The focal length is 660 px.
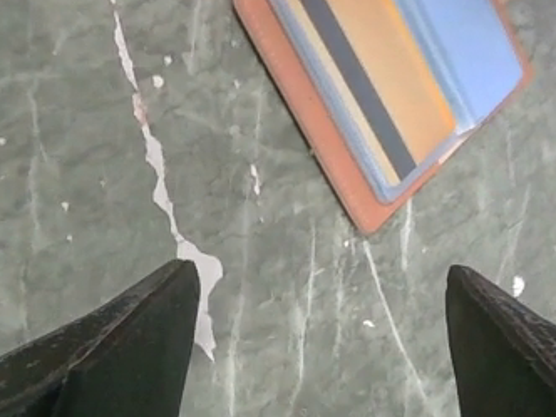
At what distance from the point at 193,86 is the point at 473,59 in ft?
0.480

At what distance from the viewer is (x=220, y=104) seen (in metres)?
0.232

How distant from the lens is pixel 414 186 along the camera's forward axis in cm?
27.4

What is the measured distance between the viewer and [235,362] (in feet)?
0.725

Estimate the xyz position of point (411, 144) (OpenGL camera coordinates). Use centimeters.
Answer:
(5.6, 2.7, -27.0)

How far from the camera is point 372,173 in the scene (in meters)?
0.257

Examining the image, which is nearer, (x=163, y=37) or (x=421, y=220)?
(x=163, y=37)

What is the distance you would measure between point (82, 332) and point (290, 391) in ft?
0.461

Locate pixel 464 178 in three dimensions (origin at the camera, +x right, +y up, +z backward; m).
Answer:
(0.089, 0.014, -0.306)

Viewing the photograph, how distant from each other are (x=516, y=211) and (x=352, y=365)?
0.439 ft

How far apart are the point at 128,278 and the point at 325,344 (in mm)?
80

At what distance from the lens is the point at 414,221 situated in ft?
0.923

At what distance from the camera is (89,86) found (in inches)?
8.08

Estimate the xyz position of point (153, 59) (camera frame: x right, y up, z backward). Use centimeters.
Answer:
(-4.1, 4.9, -21.9)

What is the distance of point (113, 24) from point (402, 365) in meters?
0.169

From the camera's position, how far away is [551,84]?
366 millimetres

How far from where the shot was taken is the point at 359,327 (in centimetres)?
25.4

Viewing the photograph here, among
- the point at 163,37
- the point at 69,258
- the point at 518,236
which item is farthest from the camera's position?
the point at 518,236

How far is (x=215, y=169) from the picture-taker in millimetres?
227

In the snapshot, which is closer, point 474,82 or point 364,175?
point 364,175

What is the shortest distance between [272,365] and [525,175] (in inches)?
7.26

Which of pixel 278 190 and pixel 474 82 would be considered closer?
pixel 278 190

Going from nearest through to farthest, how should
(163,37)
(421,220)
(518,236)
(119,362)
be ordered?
(119,362), (163,37), (421,220), (518,236)
